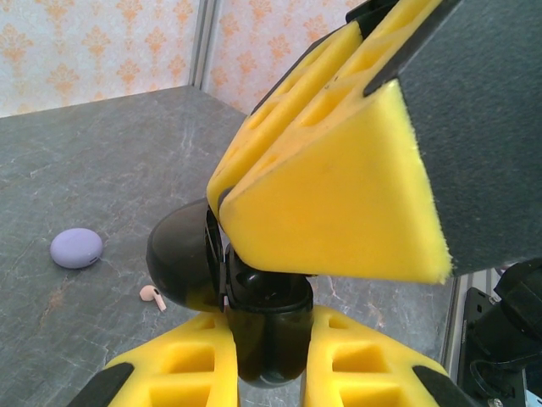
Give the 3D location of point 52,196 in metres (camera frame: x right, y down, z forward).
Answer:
(-0.272, -0.010, 0.419)

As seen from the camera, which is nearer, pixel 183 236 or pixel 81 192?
pixel 183 236

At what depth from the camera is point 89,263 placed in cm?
34.8

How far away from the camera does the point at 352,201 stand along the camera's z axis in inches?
2.11

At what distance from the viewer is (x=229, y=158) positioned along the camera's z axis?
8.3 centimetres

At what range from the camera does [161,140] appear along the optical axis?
59.5 centimetres

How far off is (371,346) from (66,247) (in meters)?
0.360

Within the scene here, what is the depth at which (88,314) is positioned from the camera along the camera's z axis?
1.036 feet

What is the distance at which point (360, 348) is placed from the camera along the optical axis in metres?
0.068

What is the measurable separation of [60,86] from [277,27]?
450 mm

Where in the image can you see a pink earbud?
[152, 297]

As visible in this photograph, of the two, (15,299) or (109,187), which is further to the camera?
(109,187)

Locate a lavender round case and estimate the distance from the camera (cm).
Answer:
[76, 248], 34.7 cm

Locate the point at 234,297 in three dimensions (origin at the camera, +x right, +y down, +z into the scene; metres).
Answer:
(-0.007, 0.020, 0.074)

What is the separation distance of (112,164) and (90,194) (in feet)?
0.262

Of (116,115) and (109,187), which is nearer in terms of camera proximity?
(109,187)

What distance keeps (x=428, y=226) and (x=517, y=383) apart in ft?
1.561

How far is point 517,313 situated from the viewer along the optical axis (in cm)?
36.4

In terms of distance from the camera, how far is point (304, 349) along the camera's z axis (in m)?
0.076

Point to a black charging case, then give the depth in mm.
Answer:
[264, 352], 73 mm
